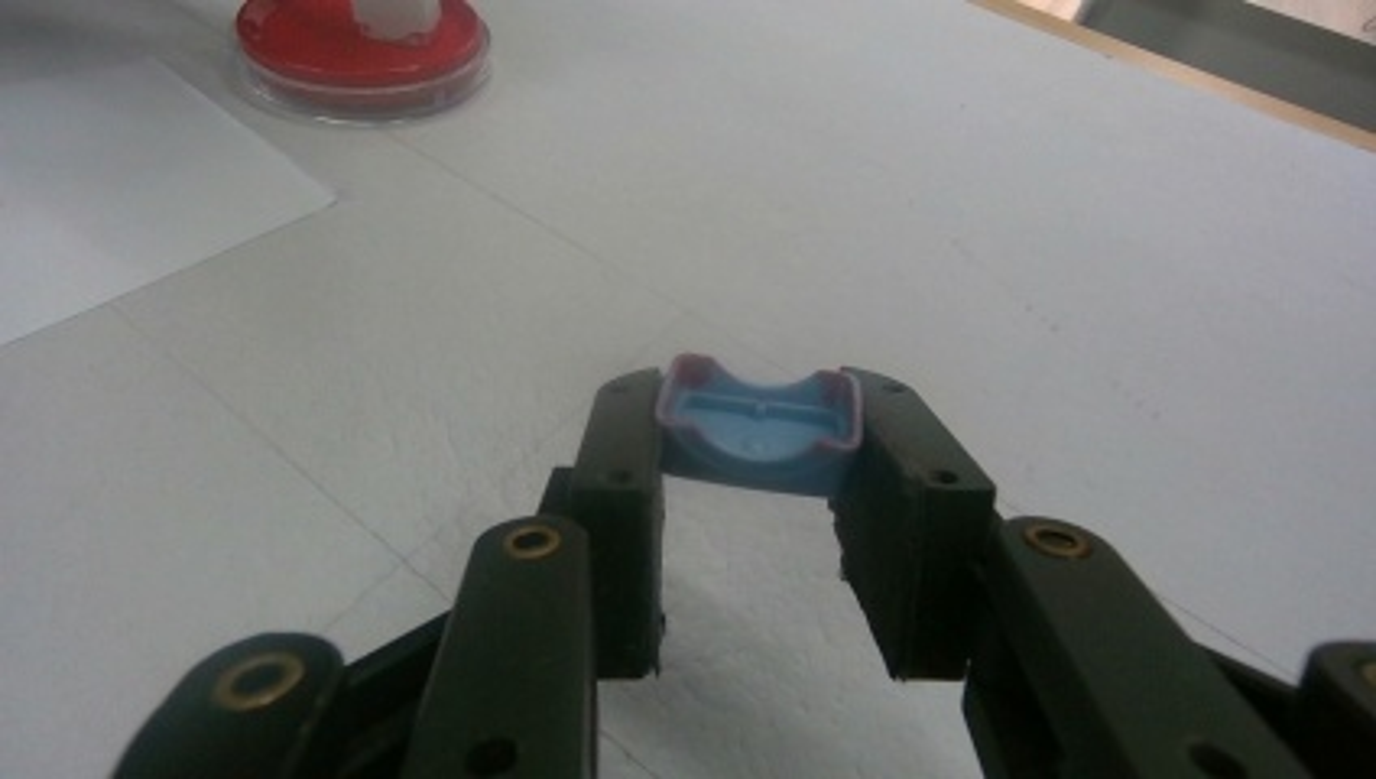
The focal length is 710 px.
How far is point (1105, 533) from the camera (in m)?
0.158
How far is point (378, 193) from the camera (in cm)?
19.8
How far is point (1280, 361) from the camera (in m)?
0.208
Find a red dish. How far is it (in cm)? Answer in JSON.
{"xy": [358, 53], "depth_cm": 21.8}
